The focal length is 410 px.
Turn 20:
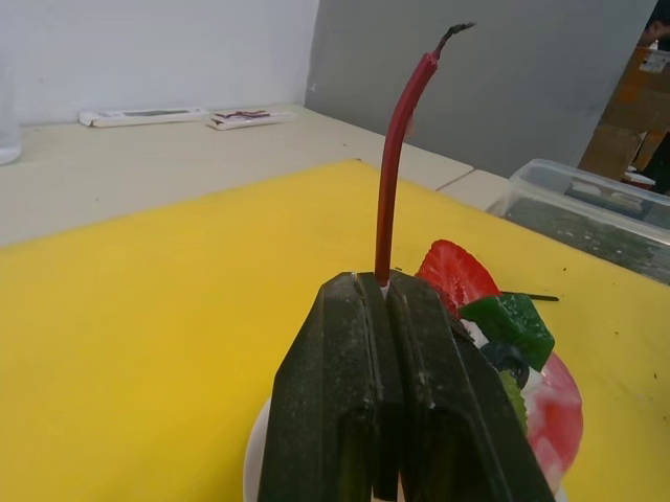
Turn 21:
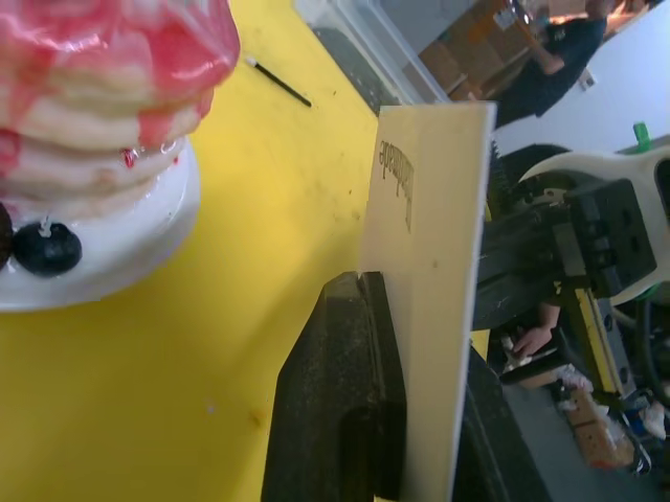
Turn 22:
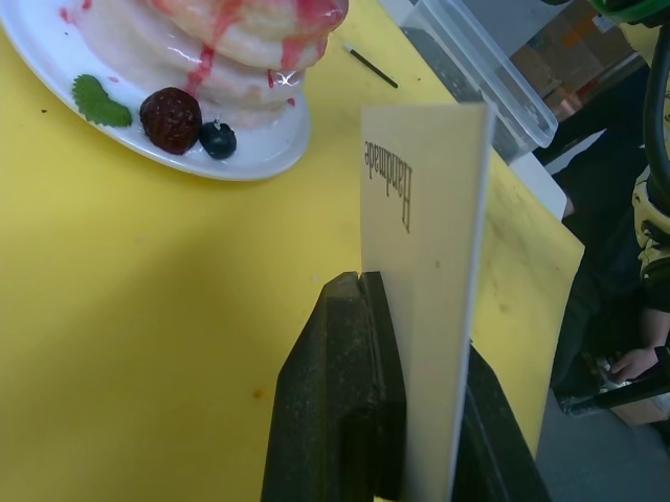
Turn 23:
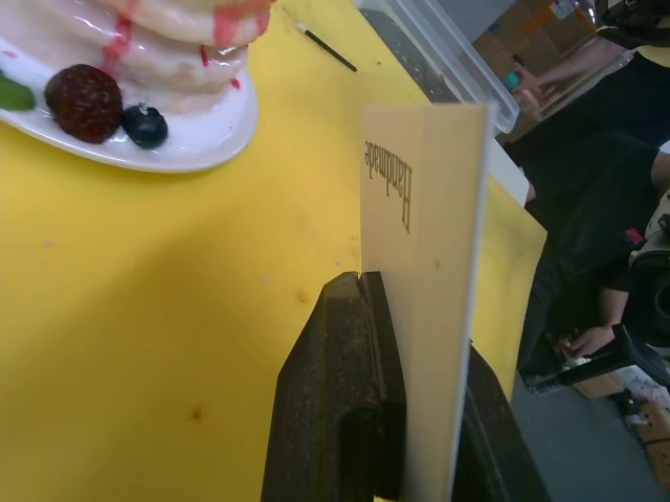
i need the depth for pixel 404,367 0.060m
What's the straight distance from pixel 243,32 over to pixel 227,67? 0.015m
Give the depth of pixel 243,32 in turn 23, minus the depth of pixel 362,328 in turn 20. 0.067m
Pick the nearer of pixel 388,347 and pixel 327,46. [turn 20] Pixel 388,347
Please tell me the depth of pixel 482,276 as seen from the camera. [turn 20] 0.140m
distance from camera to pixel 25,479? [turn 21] 0.087m
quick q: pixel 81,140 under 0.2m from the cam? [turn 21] Yes
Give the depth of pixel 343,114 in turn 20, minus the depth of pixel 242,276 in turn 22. 0.706m
